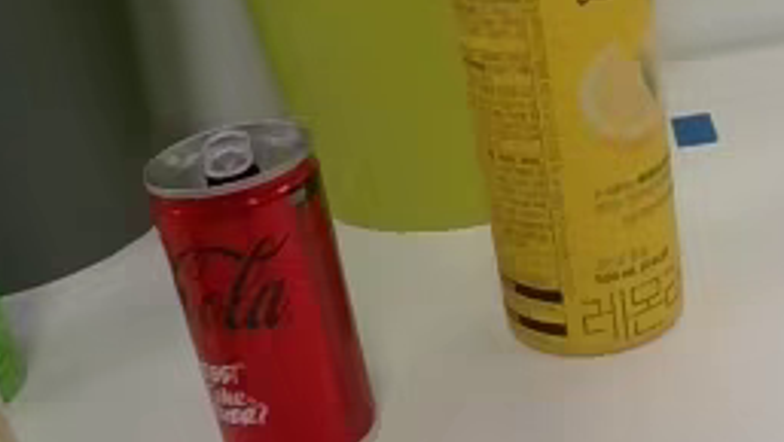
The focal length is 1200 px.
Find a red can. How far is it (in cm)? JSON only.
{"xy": [248, 239], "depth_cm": 34.8}
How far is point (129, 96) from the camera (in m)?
0.597
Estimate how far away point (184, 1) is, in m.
0.659
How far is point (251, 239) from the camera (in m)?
0.348
